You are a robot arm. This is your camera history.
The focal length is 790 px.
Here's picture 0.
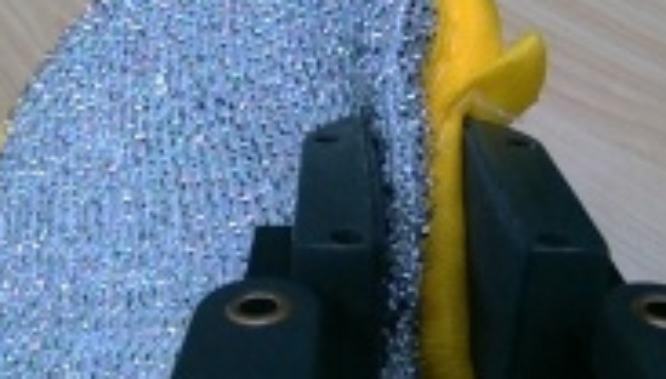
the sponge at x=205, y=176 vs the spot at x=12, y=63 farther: The spot at x=12, y=63
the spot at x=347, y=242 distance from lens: 7.8 centimeters
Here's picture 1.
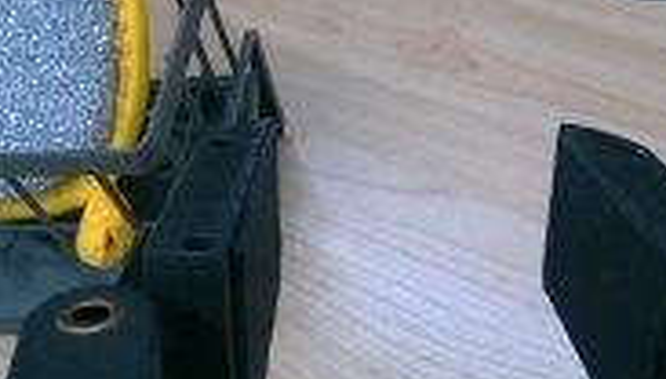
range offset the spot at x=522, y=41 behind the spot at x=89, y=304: 26.5 centimeters
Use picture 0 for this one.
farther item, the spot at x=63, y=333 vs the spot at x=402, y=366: The spot at x=63, y=333
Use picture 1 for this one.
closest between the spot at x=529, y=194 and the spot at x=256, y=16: The spot at x=529, y=194
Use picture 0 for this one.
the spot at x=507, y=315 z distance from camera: 7.8 centimeters
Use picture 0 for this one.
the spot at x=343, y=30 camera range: 10.9 centimeters
